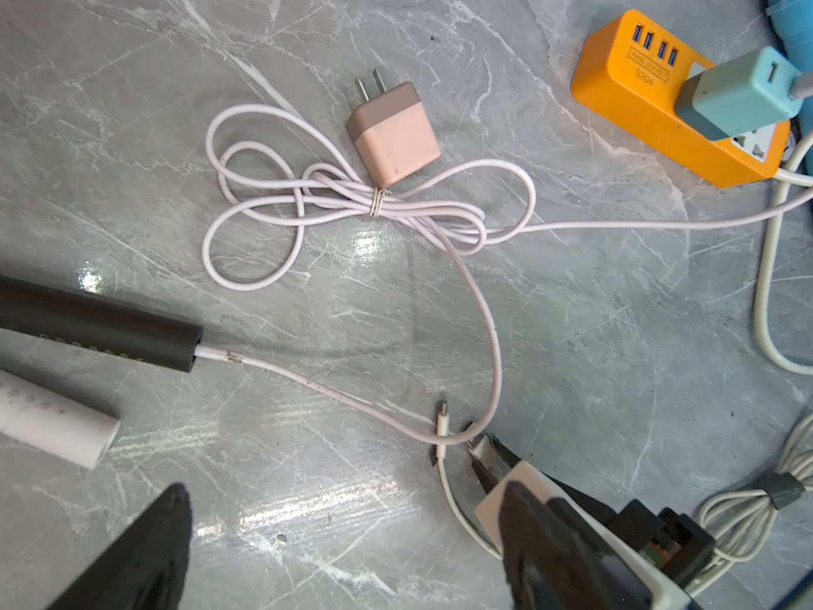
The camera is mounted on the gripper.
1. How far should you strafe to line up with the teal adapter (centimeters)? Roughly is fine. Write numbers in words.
right by twenty-three centimetres
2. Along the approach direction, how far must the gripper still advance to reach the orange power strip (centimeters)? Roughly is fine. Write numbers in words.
twenty-three centimetres
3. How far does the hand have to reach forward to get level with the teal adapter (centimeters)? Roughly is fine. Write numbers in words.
nineteen centimetres
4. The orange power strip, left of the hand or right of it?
right
